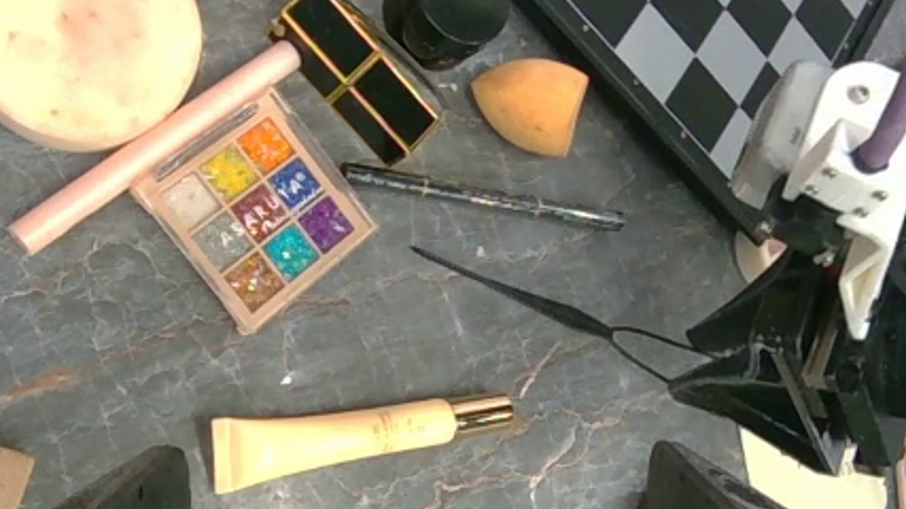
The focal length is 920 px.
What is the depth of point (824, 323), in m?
0.298
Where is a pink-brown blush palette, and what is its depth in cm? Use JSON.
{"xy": [257, 211], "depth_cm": 35.5}
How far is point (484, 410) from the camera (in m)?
0.386
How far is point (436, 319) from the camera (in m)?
0.395
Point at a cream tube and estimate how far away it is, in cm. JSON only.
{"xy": [264, 448], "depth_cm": 34.2}
